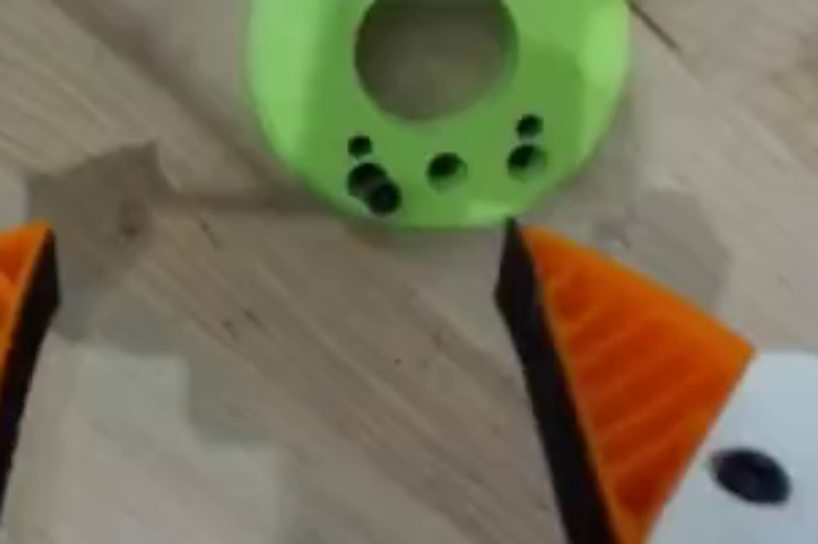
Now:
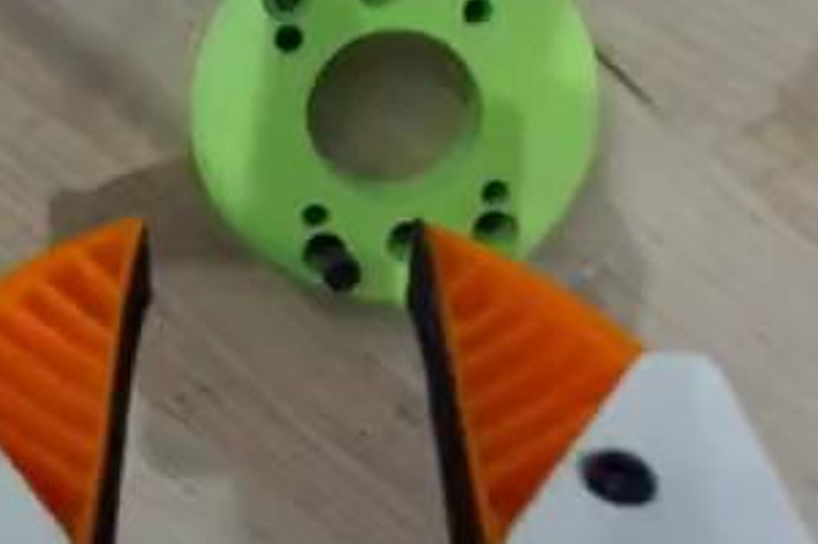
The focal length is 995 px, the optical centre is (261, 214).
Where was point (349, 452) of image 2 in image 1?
[385, 379]
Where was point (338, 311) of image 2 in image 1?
[379, 243]
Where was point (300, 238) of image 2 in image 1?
[345, 167]
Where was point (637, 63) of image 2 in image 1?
[664, 9]
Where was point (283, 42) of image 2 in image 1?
out of view
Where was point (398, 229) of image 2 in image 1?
[437, 161]
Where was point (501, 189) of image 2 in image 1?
[534, 124]
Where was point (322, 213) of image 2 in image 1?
[366, 144]
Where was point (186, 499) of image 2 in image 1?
[231, 420]
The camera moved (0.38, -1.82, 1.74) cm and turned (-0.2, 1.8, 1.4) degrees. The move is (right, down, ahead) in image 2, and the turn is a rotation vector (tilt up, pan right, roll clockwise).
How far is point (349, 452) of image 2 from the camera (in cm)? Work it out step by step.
Match in image 1: (385, 379)
Lens distortion: small
With the camera's turn undone = (385, 379) rotated by (0.2, -1.8, -1.4) degrees = (357, 372)
Shift in y = 372 − 452 = -80 px
Pixels from centre = 372 − 214 = 158 px
Depth = (focal length × move down − pixels from centre × move ahead) / shift = (995 × (-1.82) − 158 × 1.74) / (-80) = (-1810.9 − 274.92) / (-80) = -2085.82 / (-80) = 26.1 cm
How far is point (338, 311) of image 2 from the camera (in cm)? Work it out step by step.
Match in image 1: (379, 243)
Lens distortion: small
With the camera's turn undone = (379, 243) rotated by (0.2, -1.8, -1.4) degrees = (348, 237)
Shift in y = 237 − 311 = -74 px
Pixels from centre = 237 − 214 = 23 px
Depth = (focal length × move down − pixels from centre × move ahead) / shift = (995 × (-1.82) − 23 × 1.74) / (-74) = (-1810.9 − 40.02) / (-74) = -1850.92 / (-74) = 25.0 cm
